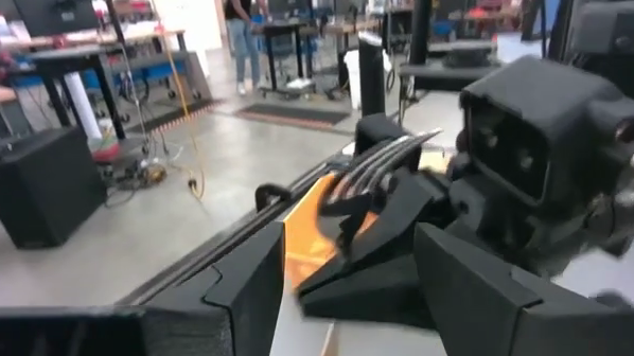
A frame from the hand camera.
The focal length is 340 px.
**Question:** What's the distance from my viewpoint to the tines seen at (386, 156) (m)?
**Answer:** approximately 0.20 meters

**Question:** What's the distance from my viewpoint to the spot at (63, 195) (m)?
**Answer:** approximately 2.06 meters

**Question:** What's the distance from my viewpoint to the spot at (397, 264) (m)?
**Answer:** approximately 0.15 meters

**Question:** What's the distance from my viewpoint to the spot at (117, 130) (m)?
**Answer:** approximately 3.17 meters

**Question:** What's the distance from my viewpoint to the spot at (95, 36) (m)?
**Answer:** approximately 2.89 meters

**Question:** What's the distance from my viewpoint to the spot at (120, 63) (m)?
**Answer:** approximately 3.25 meters

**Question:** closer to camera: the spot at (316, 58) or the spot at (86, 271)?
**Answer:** the spot at (86, 271)

